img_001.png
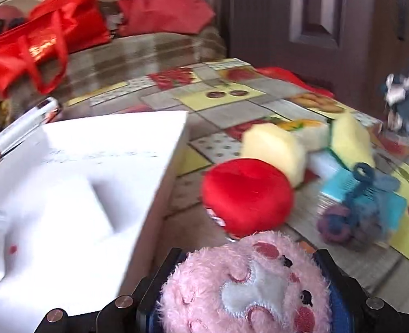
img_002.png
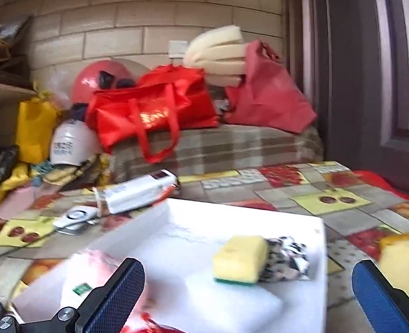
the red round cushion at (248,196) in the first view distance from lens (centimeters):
16.9
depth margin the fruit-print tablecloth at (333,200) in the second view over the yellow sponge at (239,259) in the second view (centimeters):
26.0
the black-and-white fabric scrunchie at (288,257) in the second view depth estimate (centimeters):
24.1
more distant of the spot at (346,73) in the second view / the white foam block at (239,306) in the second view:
spot at (346,73) in the second view
